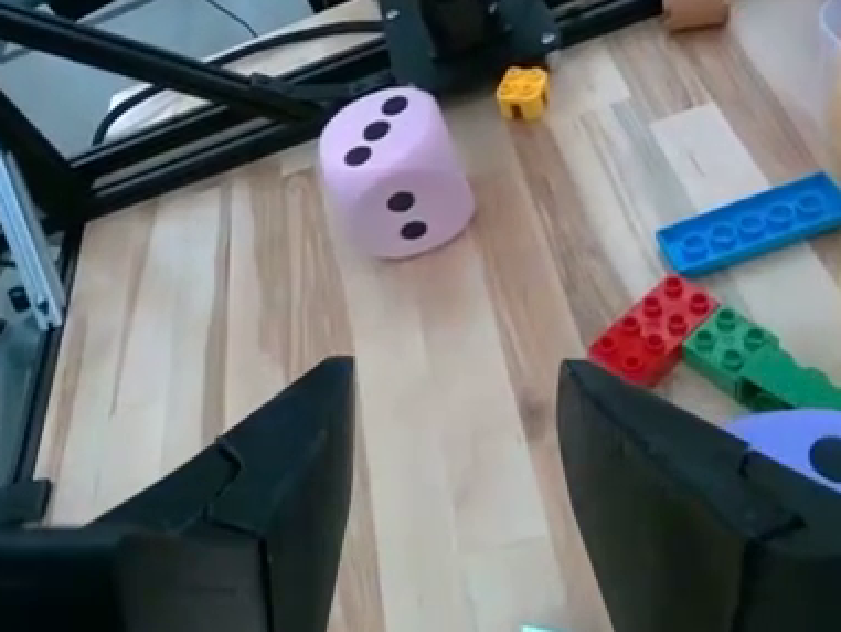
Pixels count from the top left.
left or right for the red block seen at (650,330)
Right
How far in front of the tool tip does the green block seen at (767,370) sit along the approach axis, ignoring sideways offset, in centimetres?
19.2 cm
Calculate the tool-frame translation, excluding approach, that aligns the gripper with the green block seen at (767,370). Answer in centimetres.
Right: 15.9 cm; down: 10.3 cm
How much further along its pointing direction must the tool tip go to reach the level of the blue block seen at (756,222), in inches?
11.1 in
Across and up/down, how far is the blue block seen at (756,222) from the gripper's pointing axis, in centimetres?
Right: 18.8 cm; down: 6.1 cm
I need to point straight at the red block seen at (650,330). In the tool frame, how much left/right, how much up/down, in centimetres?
Right: 12.0 cm; down: 10.5 cm
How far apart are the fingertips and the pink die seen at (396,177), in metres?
0.320 m
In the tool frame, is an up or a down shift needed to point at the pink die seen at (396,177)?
Down
